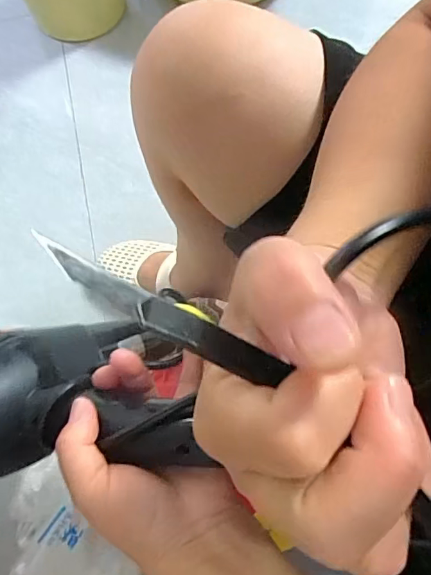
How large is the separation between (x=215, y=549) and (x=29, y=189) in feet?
2.292

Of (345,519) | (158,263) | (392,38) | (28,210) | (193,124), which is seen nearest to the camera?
(345,519)

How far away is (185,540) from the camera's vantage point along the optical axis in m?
0.230

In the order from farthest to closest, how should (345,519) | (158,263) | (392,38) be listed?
(158,263) > (392,38) > (345,519)

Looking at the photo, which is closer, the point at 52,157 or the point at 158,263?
the point at 158,263

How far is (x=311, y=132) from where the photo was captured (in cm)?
30.5

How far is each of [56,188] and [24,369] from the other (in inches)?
21.76

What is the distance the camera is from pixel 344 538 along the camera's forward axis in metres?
0.111

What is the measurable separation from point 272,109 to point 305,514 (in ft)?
0.793

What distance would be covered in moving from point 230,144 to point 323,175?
8.9 centimetres

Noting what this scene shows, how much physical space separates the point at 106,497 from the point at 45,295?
52.2 centimetres

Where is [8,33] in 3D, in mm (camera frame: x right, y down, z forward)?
(-399, -486, 918)

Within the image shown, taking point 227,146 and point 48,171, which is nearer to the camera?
point 227,146

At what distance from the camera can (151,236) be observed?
2.543ft

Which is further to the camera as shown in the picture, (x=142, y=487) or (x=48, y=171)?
(x=48, y=171)

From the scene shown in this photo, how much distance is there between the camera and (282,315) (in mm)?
114

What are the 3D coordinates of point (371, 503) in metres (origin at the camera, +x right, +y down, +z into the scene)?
(0.035, 0.049, 0.111)

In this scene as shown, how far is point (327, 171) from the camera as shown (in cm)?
23.8

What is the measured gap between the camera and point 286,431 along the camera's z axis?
0.113 m

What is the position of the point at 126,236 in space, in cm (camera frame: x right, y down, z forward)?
(-14.2, -8.1, 76.5)

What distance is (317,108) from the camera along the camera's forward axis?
29.9cm

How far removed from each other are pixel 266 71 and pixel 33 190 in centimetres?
59.6

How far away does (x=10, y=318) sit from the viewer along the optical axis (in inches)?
27.49
